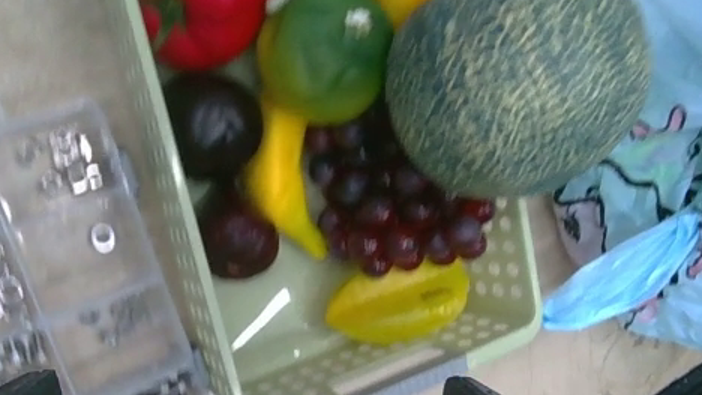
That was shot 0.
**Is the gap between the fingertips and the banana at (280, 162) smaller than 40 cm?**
Yes.

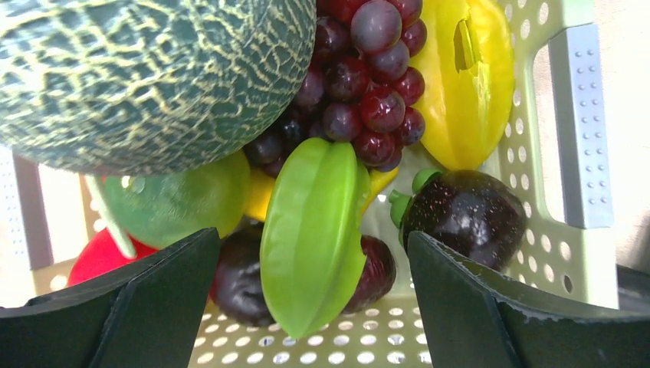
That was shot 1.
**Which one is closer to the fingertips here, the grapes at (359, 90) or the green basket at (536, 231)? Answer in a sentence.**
Of the green basket at (536, 231) and the grapes at (359, 90), the fingertips are closer to the grapes.

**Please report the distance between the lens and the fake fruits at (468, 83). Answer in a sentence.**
Along the camera's viewing axis, the fake fruits at (468, 83) are 16.3 cm out.

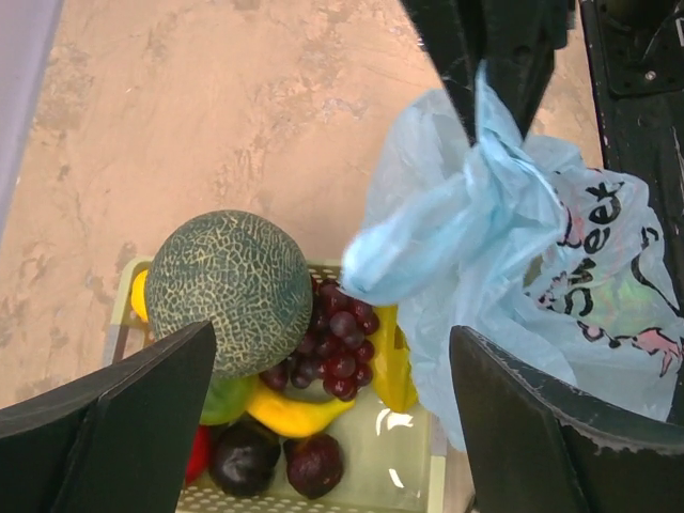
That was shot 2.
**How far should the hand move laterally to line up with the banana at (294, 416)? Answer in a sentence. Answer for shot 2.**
The side-to-side move that centers the gripper on the banana at (294, 416) is 4.4 cm to the left.

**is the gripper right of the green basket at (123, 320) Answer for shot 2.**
Yes.

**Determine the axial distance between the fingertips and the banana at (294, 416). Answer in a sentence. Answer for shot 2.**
For the fingertips to be even with the banana at (294, 416), the arm must advance 8.5 cm.

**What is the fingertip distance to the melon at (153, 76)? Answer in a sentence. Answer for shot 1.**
From the end effector fingertips to the melon at (153, 76) it is 9.6 cm.

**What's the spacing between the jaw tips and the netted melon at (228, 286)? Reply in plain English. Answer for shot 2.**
Straight-line range from the fingertips to the netted melon at (228, 286): 15.1 cm.

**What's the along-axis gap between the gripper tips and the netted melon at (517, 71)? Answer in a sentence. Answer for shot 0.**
Along the tool axis, the netted melon at (517, 71) sits beyond the tool tip by 15.9 cm.

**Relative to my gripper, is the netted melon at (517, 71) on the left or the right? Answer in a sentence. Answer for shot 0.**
The lateral correction needed for the netted melon at (517, 71) is to the right.

